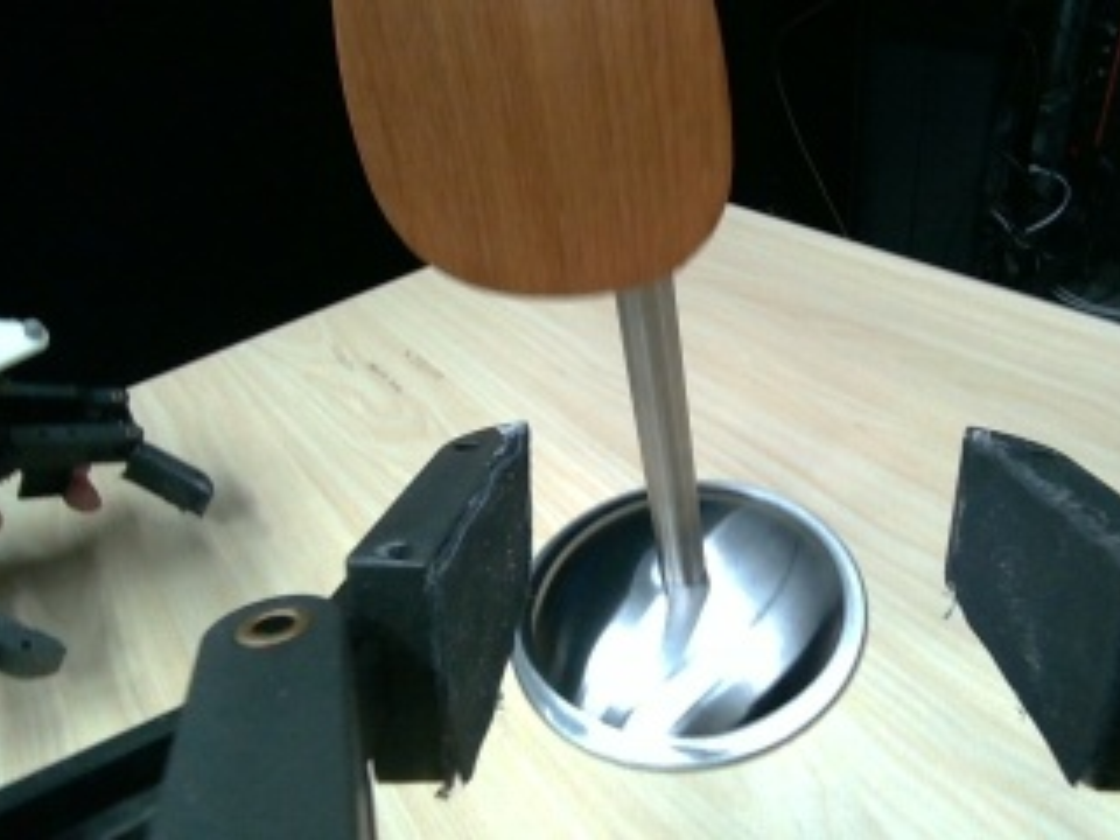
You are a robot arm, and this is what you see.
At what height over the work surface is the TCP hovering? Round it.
To bring its tips level with the work surface, the hand must descend 7 inches.
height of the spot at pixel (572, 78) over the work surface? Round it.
Measured up from the work surface, the spot at pixel (572, 78) is at 9 inches.
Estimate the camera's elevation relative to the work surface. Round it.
The lens's height over the work surface is 10 inches.
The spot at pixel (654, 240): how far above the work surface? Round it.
Measured up from the work surface, the spot at pixel (654, 240) is at 7 inches.
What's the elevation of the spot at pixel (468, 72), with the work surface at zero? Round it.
The spot at pixel (468, 72) is 9 inches above the work surface.
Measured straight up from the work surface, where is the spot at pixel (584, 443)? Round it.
Relative to the work surface, the height of the spot at pixel (584, 443) is 0 inches.
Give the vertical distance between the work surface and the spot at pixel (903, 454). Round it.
The spot at pixel (903, 454) is 0 inches above the work surface.
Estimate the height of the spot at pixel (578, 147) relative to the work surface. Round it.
Measured up from the work surface, the spot at pixel (578, 147) is at 8 inches.
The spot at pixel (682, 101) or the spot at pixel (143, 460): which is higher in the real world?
The one that's higher is the spot at pixel (682, 101).
